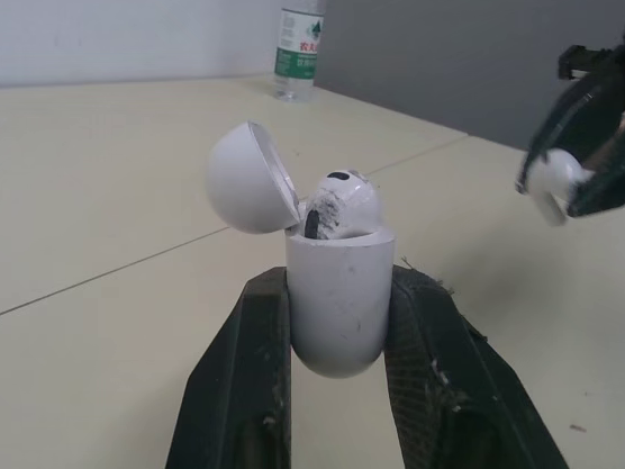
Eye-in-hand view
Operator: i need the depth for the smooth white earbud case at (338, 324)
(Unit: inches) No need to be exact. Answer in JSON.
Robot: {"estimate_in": 3}
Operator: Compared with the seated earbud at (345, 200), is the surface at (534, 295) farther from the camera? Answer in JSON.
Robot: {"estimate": true}
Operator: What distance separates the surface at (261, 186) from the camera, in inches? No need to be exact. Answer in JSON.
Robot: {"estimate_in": 3}
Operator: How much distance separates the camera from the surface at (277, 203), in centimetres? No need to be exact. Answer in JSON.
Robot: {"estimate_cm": 8}
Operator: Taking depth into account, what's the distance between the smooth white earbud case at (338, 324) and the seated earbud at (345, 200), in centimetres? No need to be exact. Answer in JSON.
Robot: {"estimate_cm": 2}
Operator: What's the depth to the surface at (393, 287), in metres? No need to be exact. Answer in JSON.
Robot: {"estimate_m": 0.08}
